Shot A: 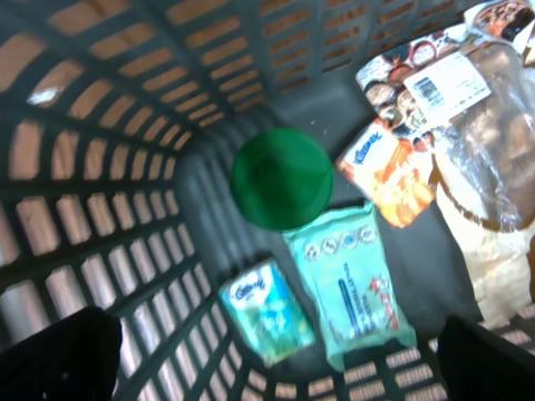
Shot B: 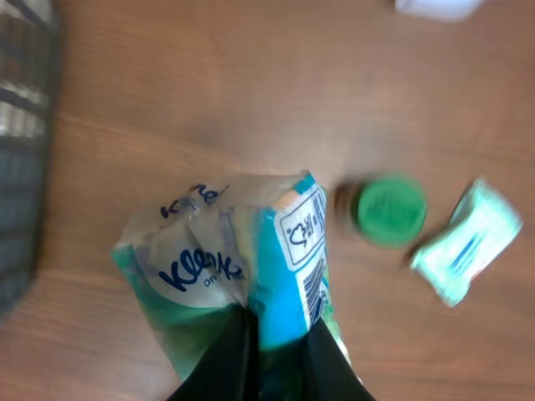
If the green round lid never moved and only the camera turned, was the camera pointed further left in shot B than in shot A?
Yes
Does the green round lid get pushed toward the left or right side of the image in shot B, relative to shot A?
Right
